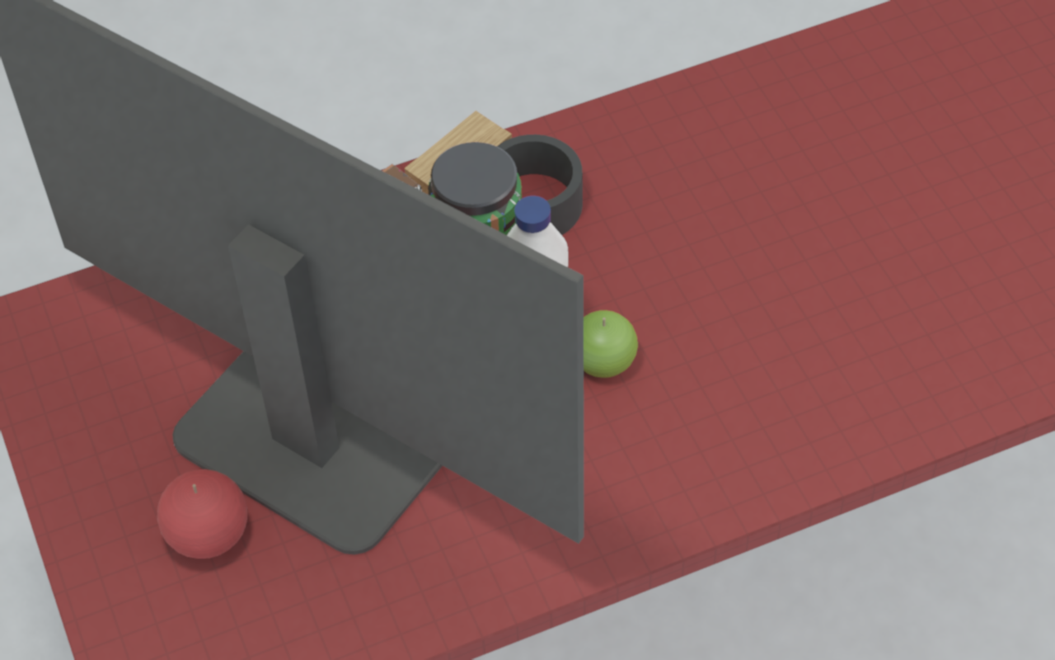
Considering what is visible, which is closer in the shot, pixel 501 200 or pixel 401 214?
pixel 401 214

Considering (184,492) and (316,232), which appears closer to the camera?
(316,232)

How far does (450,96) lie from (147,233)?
1.37m

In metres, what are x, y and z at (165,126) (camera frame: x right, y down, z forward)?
(-0.275, -0.154, 1.525)

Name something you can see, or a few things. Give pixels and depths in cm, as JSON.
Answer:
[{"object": "monitor", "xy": [307, 291], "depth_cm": 156.7}]

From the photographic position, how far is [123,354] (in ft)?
6.00

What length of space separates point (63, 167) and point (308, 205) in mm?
309

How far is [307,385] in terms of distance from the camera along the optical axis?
1.64m

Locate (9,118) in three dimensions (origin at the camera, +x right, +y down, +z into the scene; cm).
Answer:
(-77.5, -31.6, 300.7)

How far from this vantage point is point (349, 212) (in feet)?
4.76

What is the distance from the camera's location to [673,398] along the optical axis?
1.79m

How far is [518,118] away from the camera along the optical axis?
2.98 meters

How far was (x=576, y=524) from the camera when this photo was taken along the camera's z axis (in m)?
1.59

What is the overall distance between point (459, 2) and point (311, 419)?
1.56m

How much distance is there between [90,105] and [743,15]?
169.5 centimetres

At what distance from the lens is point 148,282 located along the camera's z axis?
174.7cm

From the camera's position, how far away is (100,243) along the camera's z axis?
1.75m

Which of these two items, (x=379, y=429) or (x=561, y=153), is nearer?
(x=379, y=429)
